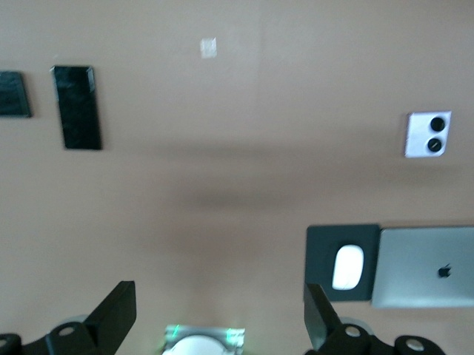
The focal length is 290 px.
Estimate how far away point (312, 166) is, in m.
0.579
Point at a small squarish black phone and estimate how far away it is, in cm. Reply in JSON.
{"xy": [13, 94], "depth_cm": 53.0}
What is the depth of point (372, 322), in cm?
70.1
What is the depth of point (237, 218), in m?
0.614
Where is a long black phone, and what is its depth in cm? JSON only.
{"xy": [76, 107], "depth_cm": 54.1}
